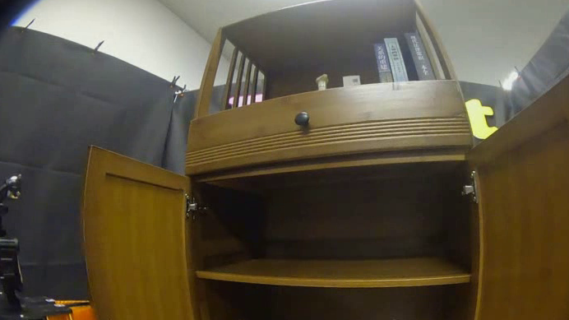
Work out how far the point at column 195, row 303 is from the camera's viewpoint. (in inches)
17.9
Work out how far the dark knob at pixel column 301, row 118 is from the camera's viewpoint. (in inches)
17.9
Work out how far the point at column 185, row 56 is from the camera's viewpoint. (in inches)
74.4
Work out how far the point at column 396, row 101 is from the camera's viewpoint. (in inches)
16.5
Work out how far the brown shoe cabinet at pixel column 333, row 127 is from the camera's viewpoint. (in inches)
17.5
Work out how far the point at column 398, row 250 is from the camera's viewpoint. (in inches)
25.9
